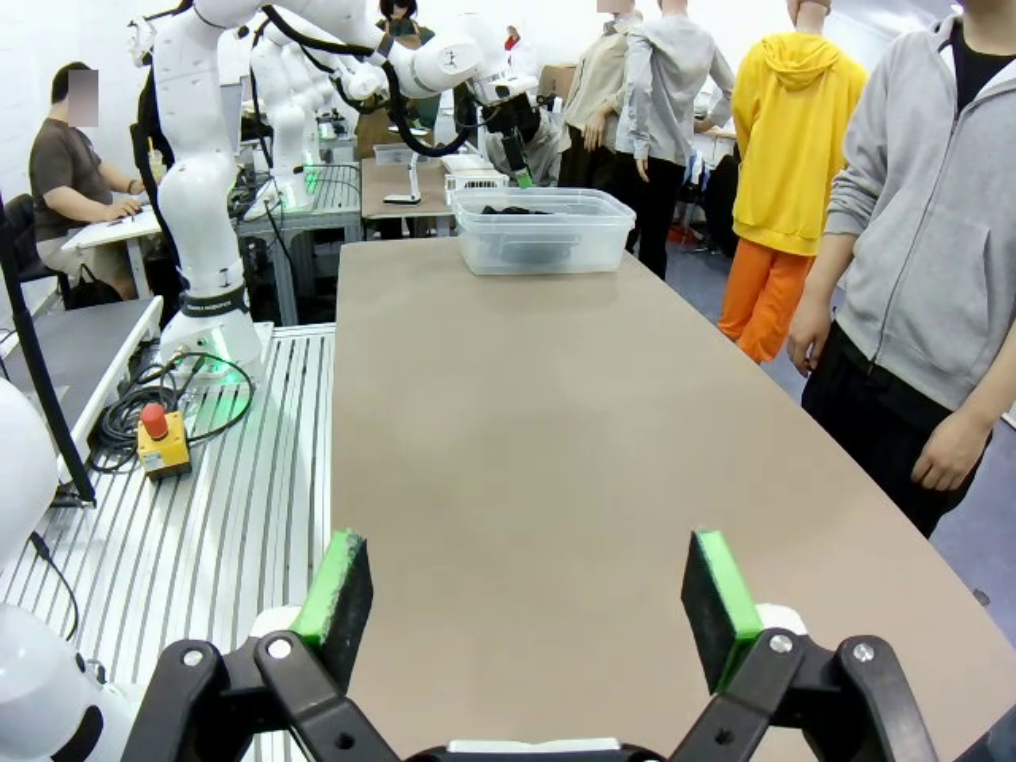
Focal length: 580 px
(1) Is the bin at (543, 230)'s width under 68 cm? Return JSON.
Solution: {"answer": true}
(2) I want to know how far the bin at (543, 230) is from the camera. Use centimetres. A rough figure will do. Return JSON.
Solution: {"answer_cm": 98}
